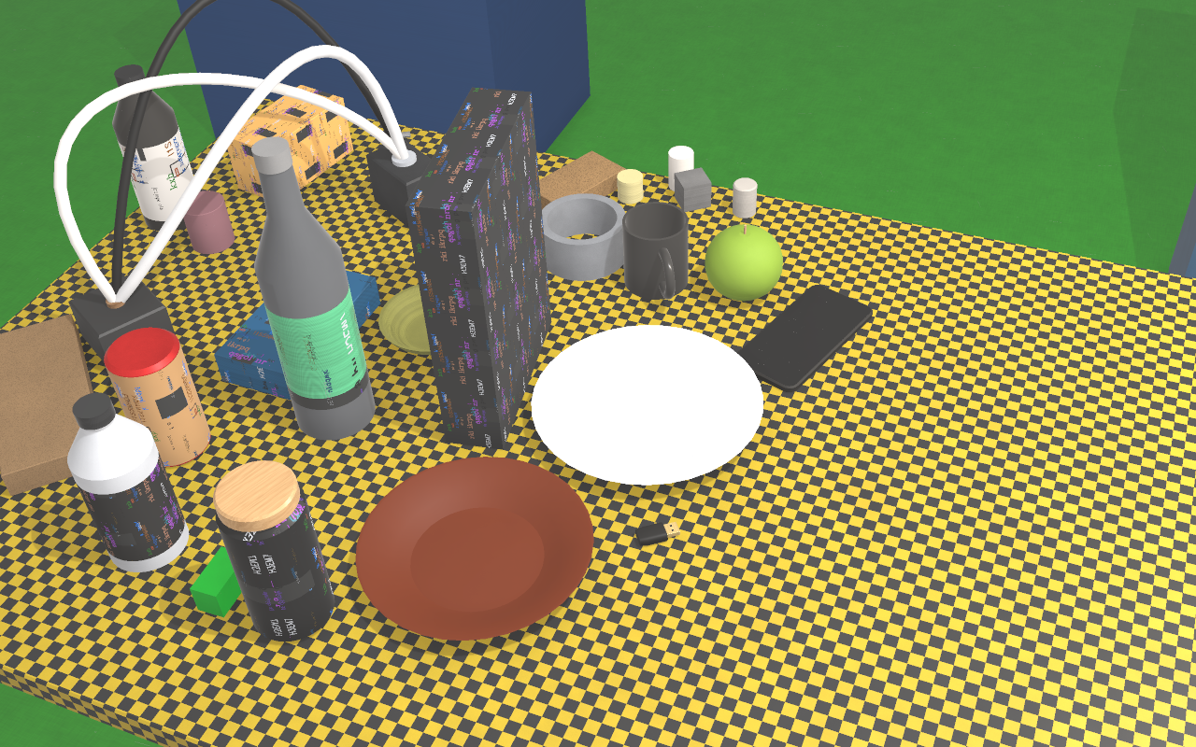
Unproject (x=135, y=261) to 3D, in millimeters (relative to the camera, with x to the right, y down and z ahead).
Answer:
(-520, -125, 1452)

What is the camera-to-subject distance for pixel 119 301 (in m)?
1.307

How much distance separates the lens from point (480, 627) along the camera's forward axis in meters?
1.037

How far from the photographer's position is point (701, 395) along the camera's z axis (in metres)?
1.245

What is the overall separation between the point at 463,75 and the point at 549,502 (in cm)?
178.0

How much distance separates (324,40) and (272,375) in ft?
1.237

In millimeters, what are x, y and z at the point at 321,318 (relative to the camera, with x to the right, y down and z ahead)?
(-242, -48, 1132)

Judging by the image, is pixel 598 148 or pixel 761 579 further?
pixel 598 148

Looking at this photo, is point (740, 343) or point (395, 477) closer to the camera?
point (395, 477)

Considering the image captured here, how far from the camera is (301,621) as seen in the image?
1036 mm

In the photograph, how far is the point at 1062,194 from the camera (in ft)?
9.331

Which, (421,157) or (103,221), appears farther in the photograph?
(103,221)

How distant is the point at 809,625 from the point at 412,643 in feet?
1.056

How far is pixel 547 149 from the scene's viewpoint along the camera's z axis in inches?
120.51

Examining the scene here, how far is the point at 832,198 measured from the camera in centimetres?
287.1

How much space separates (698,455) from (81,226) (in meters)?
2.181

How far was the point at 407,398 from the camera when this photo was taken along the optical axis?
4.152 feet
